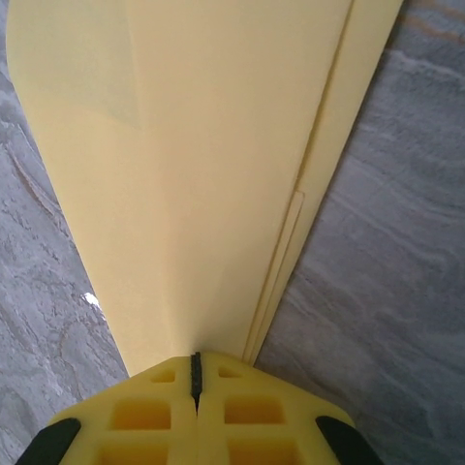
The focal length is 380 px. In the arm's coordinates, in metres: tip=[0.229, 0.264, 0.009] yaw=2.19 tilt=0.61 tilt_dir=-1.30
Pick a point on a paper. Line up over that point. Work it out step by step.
Paper: at (193, 165)
Going straight down, the gripper lands at: (203, 371)
Gap right in the image: about 0.001 m
Gap up in the image: about 0.052 m
Image right, in the arm's axes = (cos(yaw), sin(yaw)) = (cos(2.19), sin(2.19)) = (-0.580, 0.814)
Image up, in the arm's axes = (-sin(yaw), cos(yaw)) = (-0.814, -0.580)
Move = gap right * image right + gap up * image up = 0.001 * (-0.580, 0.814) + 0.052 * (-0.814, -0.580) = (-0.043, -0.029) m
Target = tip + move = (0.229, 0.264) + (-0.043, -0.029) = (0.186, 0.235) m
Length of the move = sqrt((-0.043)^2 + (-0.029)^2) = 0.052 m
Lined up already (within 0.02 m)? 0.052 >= 0.02, so no
